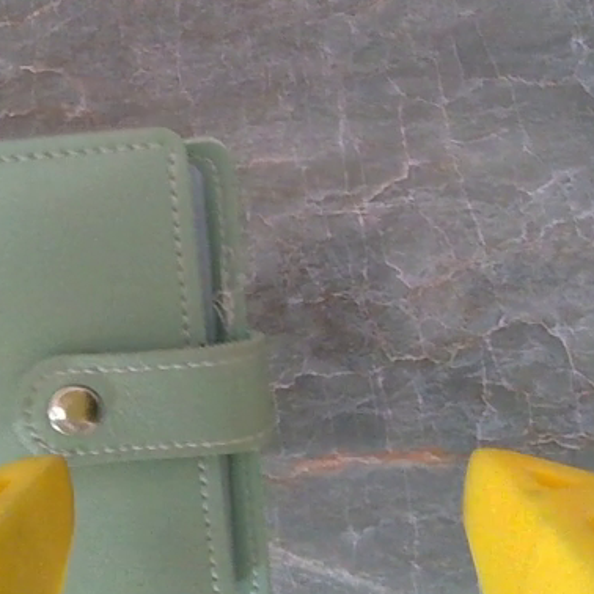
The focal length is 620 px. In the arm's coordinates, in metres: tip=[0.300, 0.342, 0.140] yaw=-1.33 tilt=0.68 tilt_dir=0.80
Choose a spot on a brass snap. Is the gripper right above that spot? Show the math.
Brass snap: pixel (76, 406)
Spot straight below the gripper: (407, 390)
Offset right in the picture: about -0.039 m
Offset up in the picture: about 0.009 m, ignoring height (the point only appears below the landing spot because of the viewpoint)
Picture right, in the arm's axes = (cos(yaw), sin(yaw)) = (cos(-1.33), sin(-1.33)) = (0.238, -0.971)
Picture up, in the arm's axes = (-sin(yaw), cos(yaw)) = (0.971, 0.238)
Move = offset right * picture right + offset up * picture up = -0.039 * (0.238, -0.971) + 0.009 * (0.971, 0.238) = (-0.001, 0.040) m
Target = tip + move = (0.300, 0.342) + (-0.001, 0.040) = (0.299, 0.382) m
Distance to move = sqrt((-0.001)^2 + 0.040^2) = 0.040 m
Lined up (within 0.02 m)? 0.040 >= 0.02, so no
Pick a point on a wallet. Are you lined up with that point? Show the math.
Wallet: pixel (33, 296)
Spot straight below the gripper: (407, 390)
Offset right in the picture: about -0.047 m
Offset up in the picture: about 0.028 m
Picture right, in the arm's axes = (cos(yaw), sin(yaw)) = (cos(-1.33), sin(-1.33)) = (0.238, -0.971)
Picture up, in the arm's axes = (-sin(yaw), cos(yaw)) = (0.971, 0.238)
Move = offset right * picture right + offset up * picture up = -0.047 * (0.238, -0.971) + 0.028 * (0.971, 0.238) = (0.016, 0.052) m
Target = tip + move = (0.300, 0.342) + (0.016, 0.052) = (0.316, 0.394) m
Distance to move = sqrt(0.016^2 + 0.052^2) = 0.054 m
Lined up (within 0.02 m)? 0.054 >= 0.02, so no
